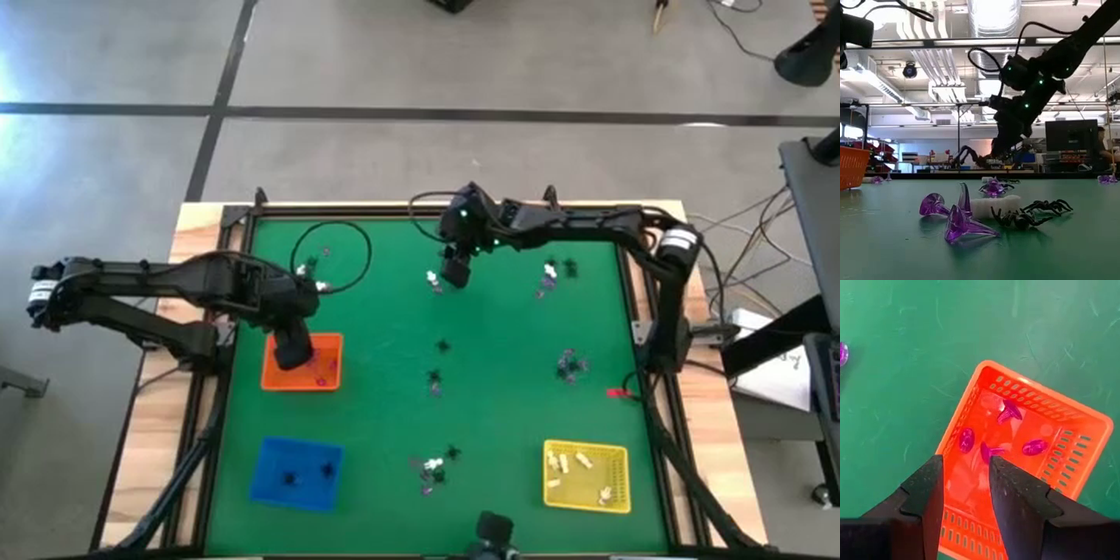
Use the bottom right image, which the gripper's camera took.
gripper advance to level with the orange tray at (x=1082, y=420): 9.6 cm
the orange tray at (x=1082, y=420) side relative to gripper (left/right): right
